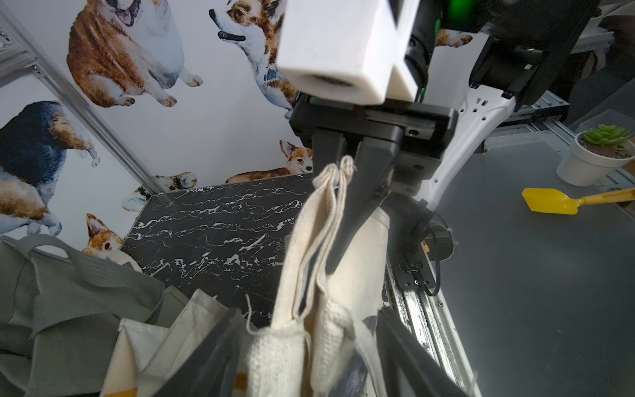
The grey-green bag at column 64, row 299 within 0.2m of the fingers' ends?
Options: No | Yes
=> No
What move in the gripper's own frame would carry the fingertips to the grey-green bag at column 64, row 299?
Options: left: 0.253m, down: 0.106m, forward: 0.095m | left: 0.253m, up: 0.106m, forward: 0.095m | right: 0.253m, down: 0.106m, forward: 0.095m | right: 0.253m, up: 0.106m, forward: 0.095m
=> left: 0.253m, down: 0.106m, forward: 0.095m
